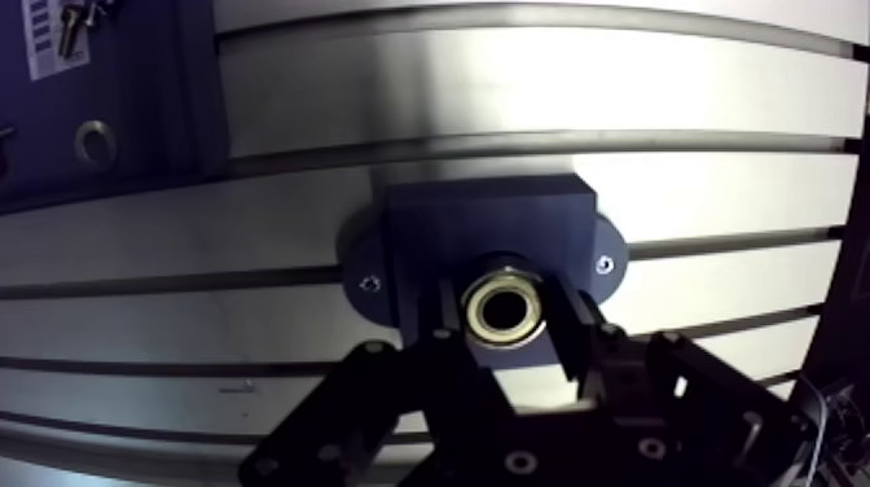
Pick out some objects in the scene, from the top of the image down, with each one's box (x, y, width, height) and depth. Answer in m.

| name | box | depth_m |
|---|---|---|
| dark blue tray | [0, 0, 228, 212] | 0.161 |
| metal bolt | [596, 255, 19, 20] | 0.198 |
| metal bolt | [359, 275, 23, 18] | 0.199 |

